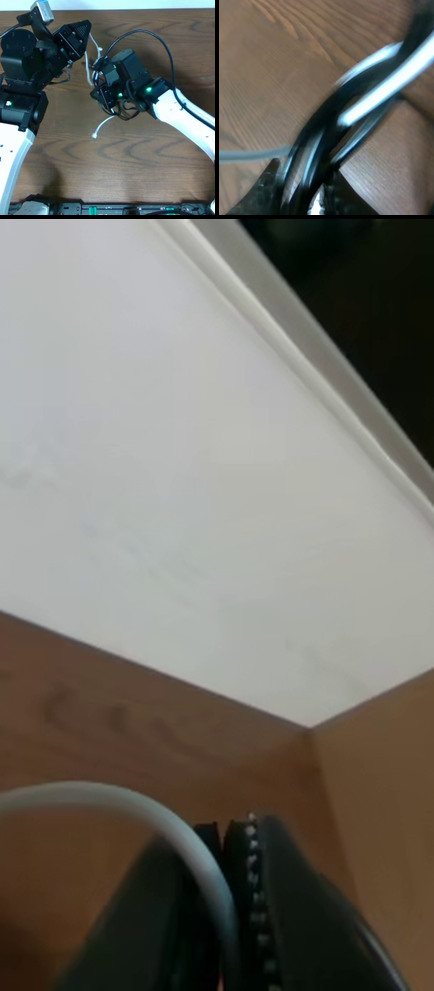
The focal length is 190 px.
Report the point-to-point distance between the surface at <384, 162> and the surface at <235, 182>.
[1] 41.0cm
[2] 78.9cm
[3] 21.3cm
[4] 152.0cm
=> 3
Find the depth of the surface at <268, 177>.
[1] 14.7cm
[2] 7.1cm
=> 2
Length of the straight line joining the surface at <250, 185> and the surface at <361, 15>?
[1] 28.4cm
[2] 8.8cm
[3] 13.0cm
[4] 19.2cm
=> 1
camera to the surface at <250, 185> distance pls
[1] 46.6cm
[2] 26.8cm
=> 2
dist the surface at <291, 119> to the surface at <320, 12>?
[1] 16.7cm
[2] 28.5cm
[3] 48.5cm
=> 1
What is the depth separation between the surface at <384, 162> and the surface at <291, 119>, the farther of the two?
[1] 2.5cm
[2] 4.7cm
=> 2
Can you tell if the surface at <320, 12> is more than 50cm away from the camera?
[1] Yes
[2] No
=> 2
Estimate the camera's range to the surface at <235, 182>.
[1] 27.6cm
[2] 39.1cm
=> 1
